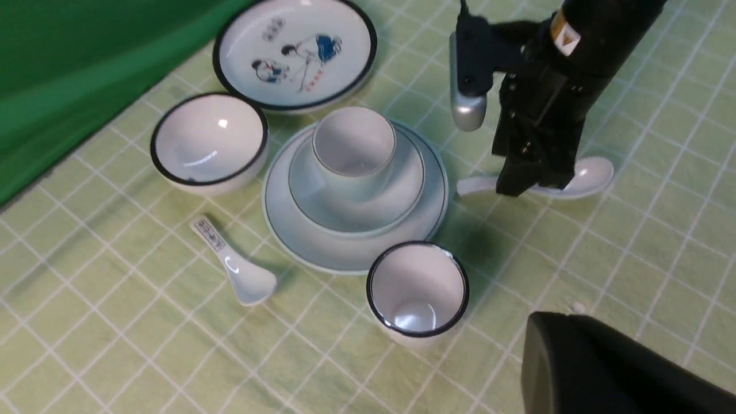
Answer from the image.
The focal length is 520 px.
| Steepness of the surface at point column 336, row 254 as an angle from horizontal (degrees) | 15 |
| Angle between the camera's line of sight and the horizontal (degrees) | 59 |
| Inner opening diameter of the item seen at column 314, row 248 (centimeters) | 16.4 |
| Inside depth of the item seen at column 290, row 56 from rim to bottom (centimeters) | 1.7 |
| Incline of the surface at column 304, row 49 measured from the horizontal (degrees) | 2 |
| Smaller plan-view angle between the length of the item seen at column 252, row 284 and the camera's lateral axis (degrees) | 43 |
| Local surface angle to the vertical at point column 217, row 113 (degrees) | 44 |
